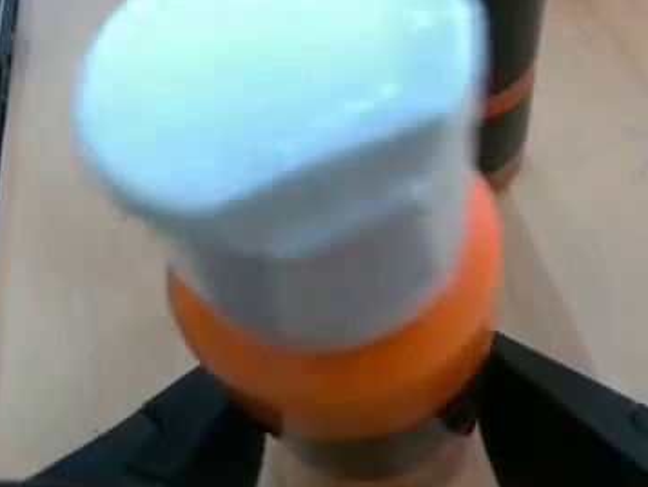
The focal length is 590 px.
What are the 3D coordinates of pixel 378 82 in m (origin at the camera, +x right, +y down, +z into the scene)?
(0.004, -0.010, 0.039)

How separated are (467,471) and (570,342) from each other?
35mm

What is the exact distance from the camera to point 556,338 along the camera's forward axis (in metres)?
0.124

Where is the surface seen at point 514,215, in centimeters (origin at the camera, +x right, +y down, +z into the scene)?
(4.6, -0.7, 14.2)

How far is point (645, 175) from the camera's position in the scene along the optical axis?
0.459 ft

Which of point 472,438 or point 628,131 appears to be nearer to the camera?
point 472,438

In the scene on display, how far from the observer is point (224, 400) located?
76 mm

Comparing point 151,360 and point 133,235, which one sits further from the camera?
point 133,235

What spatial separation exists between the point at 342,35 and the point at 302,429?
0.043 metres

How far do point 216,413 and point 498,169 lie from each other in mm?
92

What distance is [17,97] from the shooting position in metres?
0.204

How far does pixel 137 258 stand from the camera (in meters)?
0.158

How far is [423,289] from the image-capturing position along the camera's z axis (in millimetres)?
53

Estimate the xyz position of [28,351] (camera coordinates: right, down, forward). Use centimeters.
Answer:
(-7.5, 2.7, 14.9)

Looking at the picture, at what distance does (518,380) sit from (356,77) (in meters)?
0.064

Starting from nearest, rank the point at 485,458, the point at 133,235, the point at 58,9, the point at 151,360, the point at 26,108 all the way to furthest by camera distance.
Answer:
the point at 485,458, the point at 151,360, the point at 133,235, the point at 26,108, the point at 58,9

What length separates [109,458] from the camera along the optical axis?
0.200ft

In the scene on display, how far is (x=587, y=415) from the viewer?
0.072m

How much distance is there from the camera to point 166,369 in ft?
0.455

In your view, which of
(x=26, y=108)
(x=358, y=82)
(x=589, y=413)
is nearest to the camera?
(x=358, y=82)

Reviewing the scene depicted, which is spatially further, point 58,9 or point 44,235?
point 58,9

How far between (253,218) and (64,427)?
121 millimetres

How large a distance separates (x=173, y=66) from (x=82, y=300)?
128 mm
